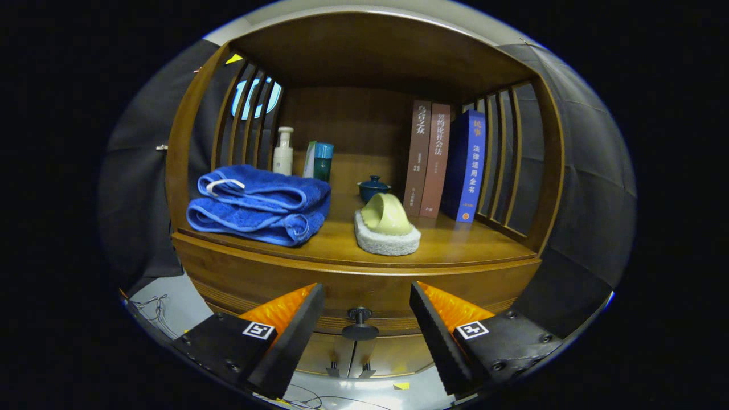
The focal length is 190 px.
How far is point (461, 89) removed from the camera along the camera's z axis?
0.319 m

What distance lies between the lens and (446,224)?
1.050 feet

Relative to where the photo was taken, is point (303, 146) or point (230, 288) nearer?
point (230, 288)

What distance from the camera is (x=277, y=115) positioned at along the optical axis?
1.282 ft

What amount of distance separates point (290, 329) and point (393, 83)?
548 mm

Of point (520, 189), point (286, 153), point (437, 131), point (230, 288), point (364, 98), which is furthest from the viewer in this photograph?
point (520, 189)

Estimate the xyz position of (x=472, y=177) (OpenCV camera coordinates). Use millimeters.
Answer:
(202, -79, 319)

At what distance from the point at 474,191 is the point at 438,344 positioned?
0.337 m

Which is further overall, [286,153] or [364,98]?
[364,98]

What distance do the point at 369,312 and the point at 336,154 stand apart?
0.430 m

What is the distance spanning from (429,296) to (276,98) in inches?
23.31

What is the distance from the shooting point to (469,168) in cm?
31.4

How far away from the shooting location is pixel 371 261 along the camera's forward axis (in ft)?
0.569

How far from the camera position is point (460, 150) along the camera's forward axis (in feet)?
1.109

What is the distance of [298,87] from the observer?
0.385 metres

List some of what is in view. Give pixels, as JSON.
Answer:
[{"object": "drawer knob", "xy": [360, 323]}]

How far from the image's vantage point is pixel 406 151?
1.543ft

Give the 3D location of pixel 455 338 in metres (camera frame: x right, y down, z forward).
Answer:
(0.041, 0.068, 0.061)
